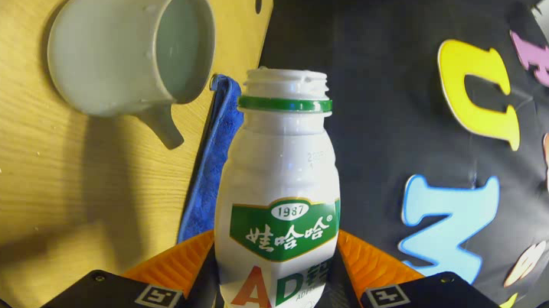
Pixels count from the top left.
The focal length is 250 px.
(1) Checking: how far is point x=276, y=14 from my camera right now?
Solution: 499 mm
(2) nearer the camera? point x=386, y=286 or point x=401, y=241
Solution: point x=386, y=286
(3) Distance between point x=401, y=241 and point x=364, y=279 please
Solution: 398 mm
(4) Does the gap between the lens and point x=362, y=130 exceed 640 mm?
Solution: nope
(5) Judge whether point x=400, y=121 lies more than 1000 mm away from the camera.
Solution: nope
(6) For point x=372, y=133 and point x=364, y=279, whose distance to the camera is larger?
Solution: point x=372, y=133
